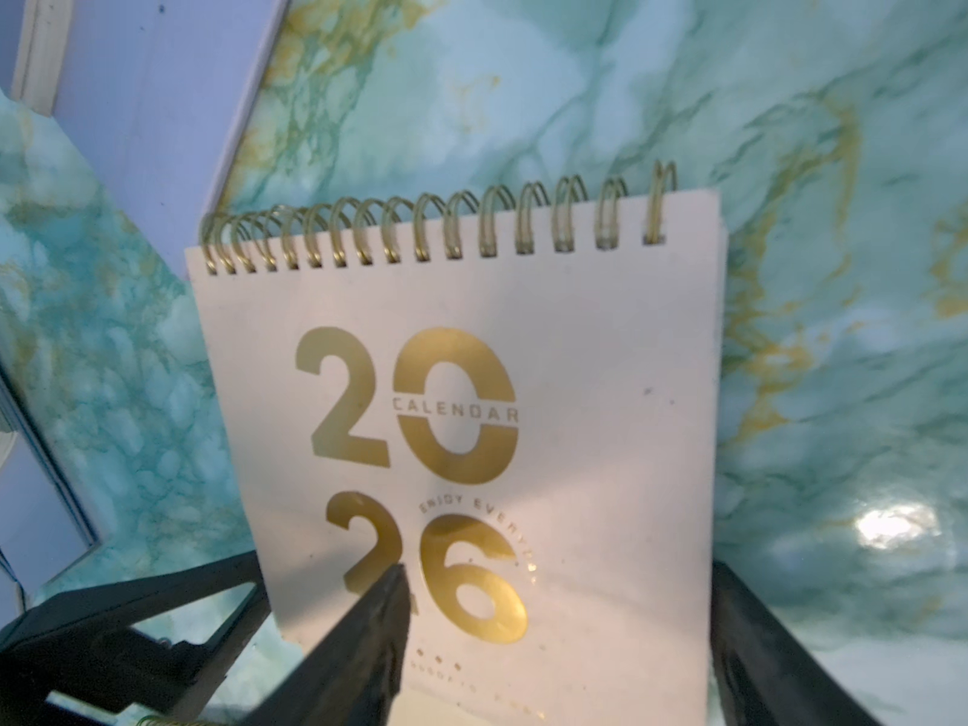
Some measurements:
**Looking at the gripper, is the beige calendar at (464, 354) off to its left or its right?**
Left

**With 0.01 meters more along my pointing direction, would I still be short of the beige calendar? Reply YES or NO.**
YES

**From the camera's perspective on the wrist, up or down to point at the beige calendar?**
Up

